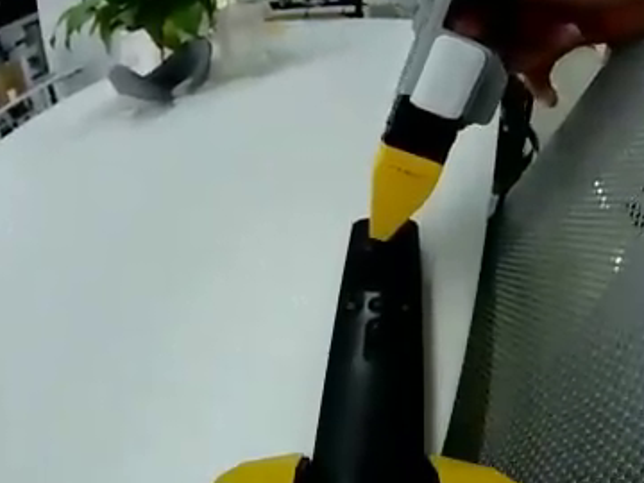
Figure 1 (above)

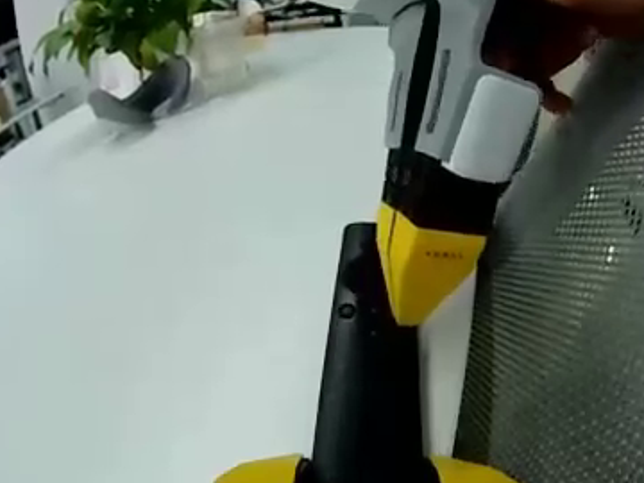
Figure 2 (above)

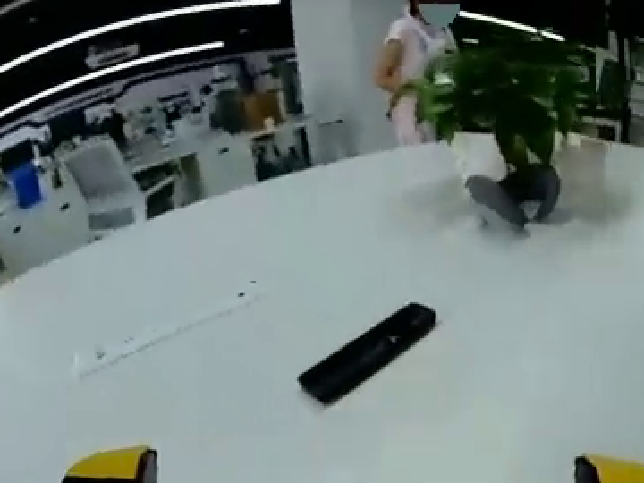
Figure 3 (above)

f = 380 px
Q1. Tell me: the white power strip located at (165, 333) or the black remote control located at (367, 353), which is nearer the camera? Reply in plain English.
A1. Looking at the white power strip located at (165, 333) and the black remote control located at (367, 353), the camera sits closer to the black remote control.

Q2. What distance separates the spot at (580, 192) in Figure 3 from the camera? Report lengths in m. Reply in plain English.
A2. In camera coordinates, the spot at (580, 192) in Figure 3 has a depth of 0.542 m.

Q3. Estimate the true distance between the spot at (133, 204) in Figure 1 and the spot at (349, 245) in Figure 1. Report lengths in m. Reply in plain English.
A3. The estimated distance from the spot at (349, 245) in Figure 1 to the spot at (133, 204) in Figure 1 is 0.196 m.

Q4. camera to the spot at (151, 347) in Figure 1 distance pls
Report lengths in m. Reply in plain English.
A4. Relative to the camera, the spot at (151, 347) in Figure 1 sits at a depth of 0.170 m.

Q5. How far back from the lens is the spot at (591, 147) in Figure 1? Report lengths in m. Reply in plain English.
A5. The spot at (591, 147) in Figure 1 appears at a camera distance of 0.143 m.

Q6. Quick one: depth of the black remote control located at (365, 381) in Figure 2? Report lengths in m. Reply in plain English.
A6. Looking through the camera, the black remote control located at (365, 381) in Figure 2 is about 0.128 m away.

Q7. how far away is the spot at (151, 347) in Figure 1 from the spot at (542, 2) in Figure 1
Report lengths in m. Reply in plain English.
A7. The distance of the spot at (542, 2) in Figure 1 from the spot at (151, 347) in Figure 1 is about 0.241 m.

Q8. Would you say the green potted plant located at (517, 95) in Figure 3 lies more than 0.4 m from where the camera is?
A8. Yes

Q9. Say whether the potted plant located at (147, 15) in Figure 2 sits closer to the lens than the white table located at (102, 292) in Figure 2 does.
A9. No

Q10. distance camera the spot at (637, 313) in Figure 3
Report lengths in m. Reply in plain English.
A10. The z-distance from the camera to the spot at (637, 313) in Figure 3 is 0.294 m.

